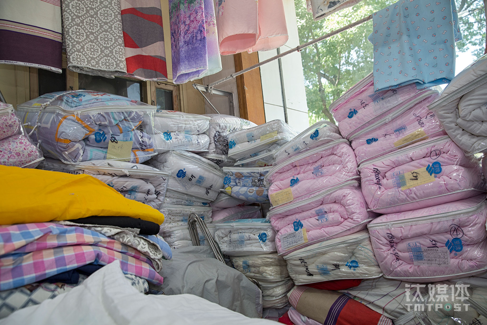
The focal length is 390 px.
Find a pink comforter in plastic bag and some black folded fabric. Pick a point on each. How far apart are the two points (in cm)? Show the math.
Pink comforter in plastic bag: pixel (319, 217), depth ≈ 182.3 cm
Black folded fabric: pixel (120, 223), depth ≈ 131.4 cm
Offset in the image plane ≈ 77.9 cm
Depth offset = 182.3 - 131.4 = 50.9 cm
Distance = √(offset in the image plane² + depth offset²) = √(77.9² + 50.9²) = 93.1 cm
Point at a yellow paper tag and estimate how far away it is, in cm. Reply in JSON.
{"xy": [415, 178], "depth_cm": 159.0}
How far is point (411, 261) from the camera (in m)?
1.574
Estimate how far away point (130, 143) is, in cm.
201.7
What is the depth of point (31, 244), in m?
1.087
